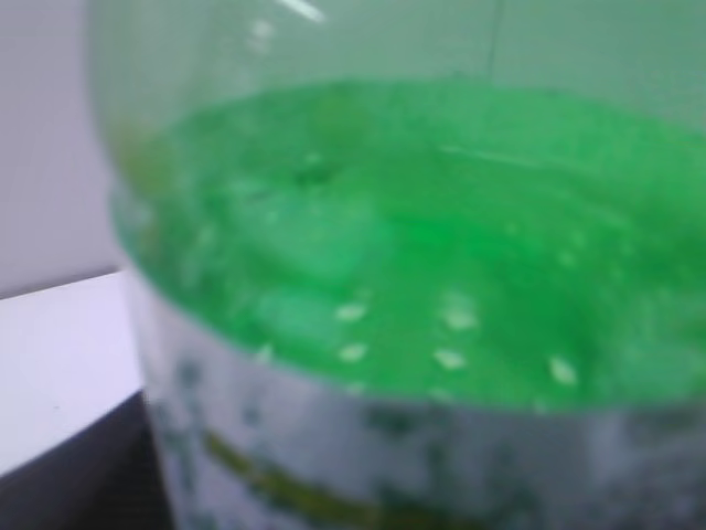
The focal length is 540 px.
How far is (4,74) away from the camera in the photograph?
0.228 m

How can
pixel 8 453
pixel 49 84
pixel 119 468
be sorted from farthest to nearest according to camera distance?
pixel 49 84
pixel 8 453
pixel 119 468

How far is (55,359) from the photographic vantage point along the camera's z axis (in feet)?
0.741

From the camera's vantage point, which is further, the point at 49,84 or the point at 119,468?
the point at 49,84

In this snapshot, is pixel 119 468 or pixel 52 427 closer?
pixel 119 468

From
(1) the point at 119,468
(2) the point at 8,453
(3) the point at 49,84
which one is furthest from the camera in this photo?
(3) the point at 49,84

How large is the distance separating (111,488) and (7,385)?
0.174m

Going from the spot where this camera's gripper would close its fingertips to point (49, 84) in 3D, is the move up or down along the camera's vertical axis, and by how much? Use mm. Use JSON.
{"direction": "up", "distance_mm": 105}

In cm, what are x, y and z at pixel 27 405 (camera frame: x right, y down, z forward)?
(-12.3, 5.8, 20.4)

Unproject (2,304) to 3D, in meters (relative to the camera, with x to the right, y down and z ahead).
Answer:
(-0.164, 0.025, 0.253)

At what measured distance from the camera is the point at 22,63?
22.9cm

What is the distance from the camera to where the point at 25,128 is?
0.243 m

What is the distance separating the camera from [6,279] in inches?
10.70

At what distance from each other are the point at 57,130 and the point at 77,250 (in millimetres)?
64

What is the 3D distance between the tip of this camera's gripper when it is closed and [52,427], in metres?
0.138

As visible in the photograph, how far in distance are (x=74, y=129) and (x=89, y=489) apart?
22.8 centimetres

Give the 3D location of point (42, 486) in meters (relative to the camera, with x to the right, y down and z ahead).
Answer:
(-0.040, 0.030, 0.070)

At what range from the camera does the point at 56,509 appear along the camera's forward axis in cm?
6.4

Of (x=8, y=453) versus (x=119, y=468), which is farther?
(x=8, y=453)

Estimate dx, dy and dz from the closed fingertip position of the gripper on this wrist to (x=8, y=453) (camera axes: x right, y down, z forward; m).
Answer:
(-0.120, 0.036, 0.064)

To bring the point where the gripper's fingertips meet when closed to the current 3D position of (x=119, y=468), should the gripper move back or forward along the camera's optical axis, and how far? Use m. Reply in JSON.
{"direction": "back", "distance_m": 0.045}

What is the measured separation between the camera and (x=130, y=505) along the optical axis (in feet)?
0.254

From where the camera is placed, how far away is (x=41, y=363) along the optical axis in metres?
0.223

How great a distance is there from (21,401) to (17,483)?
6.30 inches

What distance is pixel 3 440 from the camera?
18.9cm

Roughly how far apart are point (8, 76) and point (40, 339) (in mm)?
112
